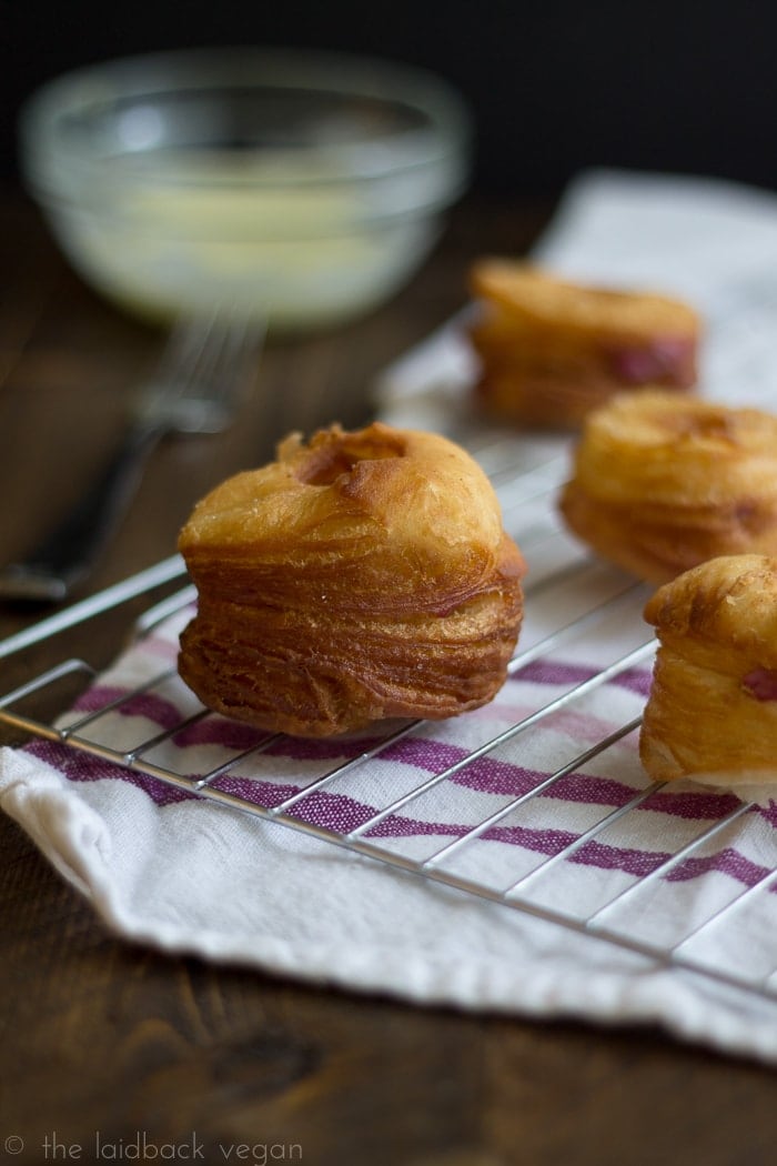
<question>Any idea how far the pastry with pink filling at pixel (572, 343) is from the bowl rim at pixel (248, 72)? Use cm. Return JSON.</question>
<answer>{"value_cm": 22.1}</answer>
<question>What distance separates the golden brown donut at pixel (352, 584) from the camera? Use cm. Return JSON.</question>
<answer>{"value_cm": 46.4}</answer>
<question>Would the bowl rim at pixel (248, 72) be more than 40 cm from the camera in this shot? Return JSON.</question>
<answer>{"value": true}</answer>
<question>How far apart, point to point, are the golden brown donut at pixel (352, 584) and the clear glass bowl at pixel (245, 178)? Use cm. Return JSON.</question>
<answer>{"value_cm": 23.8}</answer>
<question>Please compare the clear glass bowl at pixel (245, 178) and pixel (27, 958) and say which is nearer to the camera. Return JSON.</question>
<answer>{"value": "pixel (27, 958)"}</answer>
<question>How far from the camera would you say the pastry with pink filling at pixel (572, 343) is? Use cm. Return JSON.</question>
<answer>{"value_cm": 61.8}</answer>
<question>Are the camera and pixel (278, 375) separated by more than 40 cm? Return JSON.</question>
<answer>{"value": true}</answer>
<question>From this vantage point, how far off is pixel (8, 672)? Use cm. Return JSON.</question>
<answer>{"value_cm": 51.6}</answer>
